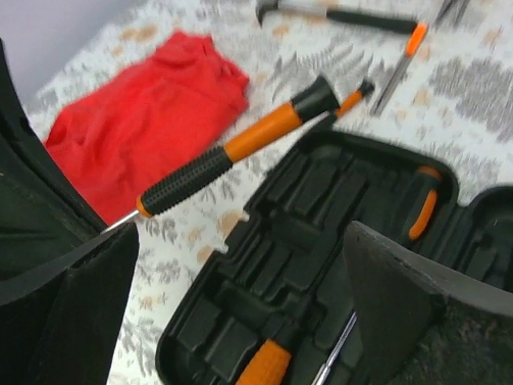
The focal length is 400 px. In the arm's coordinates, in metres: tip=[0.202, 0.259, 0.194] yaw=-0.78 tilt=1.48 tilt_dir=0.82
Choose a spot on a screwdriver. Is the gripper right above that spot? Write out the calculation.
Screwdriver: at (317, 100)
Going straight down, the gripper lands at: (328, 334)
Gap right in the picture: about 0.037 m (measured parallel to the ground, though from here the point appears left of the landing spot)
Gap up in the picture: about 0.041 m
Picture right, in the arm's axes = (cos(yaw), sin(yaw)) = (cos(-0.78), sin(-0.78)) = (0.711, -0.703)
Picture up, in the arm's axes = (-sin(yaw), cos(yaw)) = (0.703, 0.711)
Move = gap right * picture right + gap up * picture up = 0.037 * (0.711, -0.703) + 0.041 * (0.703, 0.711) = (0.055, 0.003) m
Target = tip + move = (0.202, 0.259) + (0.055, 0.003) = (0.257, 0.262) m
Distance to move = sqrt(0.055^2 + 0.003^2) = 0.055 m
Lined up (within 0.02 m)? 0.055 >= 0.02, so no
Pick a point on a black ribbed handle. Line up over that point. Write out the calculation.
Black ribbed handle: at (213, 162)
Going straight down, the gripper lands at: (328, 334)
Gap right in the picture: about -0.008 m
Gap up in the picture: about 0.028 m
Picture right, in the arm's axes = (cos(yaw), sin(yaw)) = (cos(-0.78), sin(-0.78)) = (0.711, -0.703)
Picture up, in the arm's axes = (-sin(yaw), cos(yaw)) = (0.703, 0.711)
Move = gap right * picture right + gap up * picture up = -0.008 * (0.711, -0.703) + 0.028 * (0.703, 0.711) = (0.014, 0.026) m
Target = tip + move = (0.202, 0.259) + (0.014, 0.026) = (0.216, 0.285) m
Distance to move = sqrt(0.014^2 + 0.026^2) = 0.030 m
Lined up to begin with (within 0.02 m)? 0.030 >= 0.02, so no
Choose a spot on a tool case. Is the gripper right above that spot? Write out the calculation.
Tool case: at (281, 267)
Going straight down, the gripper lands at: (328, 334)
Gap right in the picture: about -0.031 m
Gap up in the picture: about 0.054 m
Picture right, in the arm's axes = (cos(yaw), sin(yaw)) = (cos(-0.78), sin(-0.78)) = (0.711, -0.703)
Picture up, in the arm's axes = (-sin(yaw), cos(yaw)) = (0.703, 0.711)
Move = gap right * picture right + gap up * picture up = -0.031 * (0.711, -0.703) + 0.054 * (0.703, 0.711) = (0.016, 0.060) m
Target = tip + move = (0.202, 0.259) + (0.016, 0.060) = (0.218, 0.319) m
Distance to move = sqrt(0.016^2 + 0.060^2) = 0.062 m
Lined up (within 0.02 m)? 0.062 >= 0.02, so no
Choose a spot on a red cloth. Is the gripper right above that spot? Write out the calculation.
Red cloth: at (137, 129)
Going straight down, the gripper lands at: (328, 334)
Gap right in the picture: about -0.188 m
Gap up in the picture: about 0.240 m
Picture right, in the arm's axes = (cos(yaw), sin(yaw)) = (cos(-0.78), sin(-0.78)) = (0.711, -0.703)
Picture up, in the arm's axes = (-sin(yaw), cos(yaw)) = (0.703, 0.711)
Move = gap right * picture right + gap up * picture up = -0.188 * (0.711, -0.703) + 0.240 * (0.703, 0.711) = (0.035, 0.303) m
Target = tip + move = (0.202, 0.259) + (0.035, 0.303) = (0.237, 0.562) m
Distance to move = sqrt(0.035^2 + 0.303^2) = 0.305 m
Lined up (within 0.02 m)? 0.305 >= 0.02, so no
